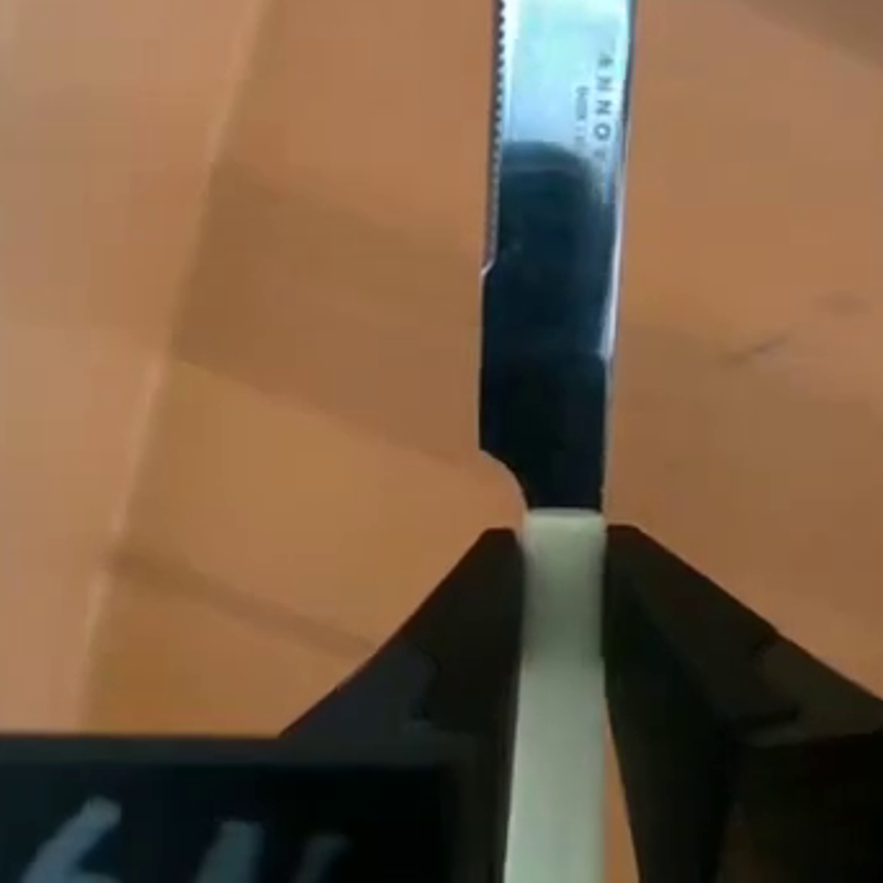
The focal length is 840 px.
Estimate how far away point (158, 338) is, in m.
0.147
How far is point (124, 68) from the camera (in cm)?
13.7
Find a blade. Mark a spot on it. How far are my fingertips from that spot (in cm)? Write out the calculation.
Where the fingertips would meet: at (552, 566), depth ≈ 10.9 cm
Blade: at (559, 346), depth ≈ 9.9 cm
Ahead = object depth - fingertip depth = 9.9 - 10.9 = -1.0 cm
Right of the fingertips ≈ 0.0 cm
Down from the fingertips ≈ -2.8 cm
Straight-line distance = √(ahead² + right² + down²) = √((-1.0)² + 0.0² + (-2.8)²) = 3.0 cm
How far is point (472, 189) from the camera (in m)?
0.143
